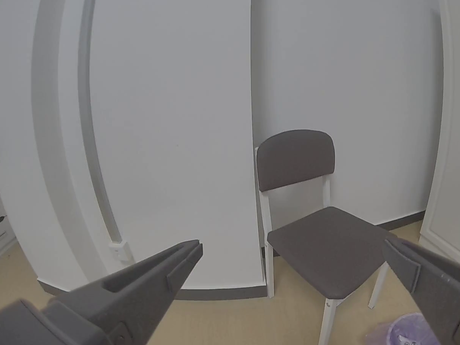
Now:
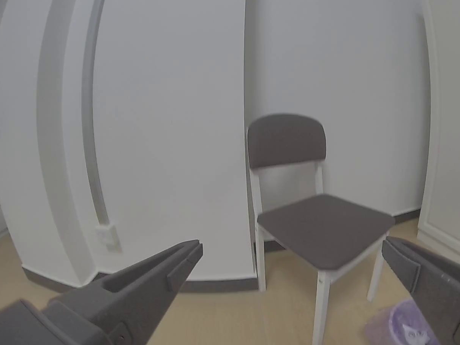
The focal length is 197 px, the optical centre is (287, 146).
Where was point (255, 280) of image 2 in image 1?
[264, 288]
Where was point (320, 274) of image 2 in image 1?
[327, 300]
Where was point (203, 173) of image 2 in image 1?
[212, 194]
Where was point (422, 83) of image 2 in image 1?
[433, 88]
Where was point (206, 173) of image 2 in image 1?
[215, 194]
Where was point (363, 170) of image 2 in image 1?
[369, 177]
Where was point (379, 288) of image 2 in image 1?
[380, 297]
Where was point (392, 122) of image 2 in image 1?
[401, 129]
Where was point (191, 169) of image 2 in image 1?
[200, 190]
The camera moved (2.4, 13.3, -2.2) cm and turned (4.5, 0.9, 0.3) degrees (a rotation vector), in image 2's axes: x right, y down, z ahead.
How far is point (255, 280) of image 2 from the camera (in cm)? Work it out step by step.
In image 1: (264, 288)
Lens distortion: too large to triangulate
Depth by eye ≈ 77.9 cm
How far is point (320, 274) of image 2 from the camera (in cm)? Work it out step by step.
In image 1: (327, 300)
Lens distortion: too large to triangulate
Depth by eye ≈ 44.6 cm
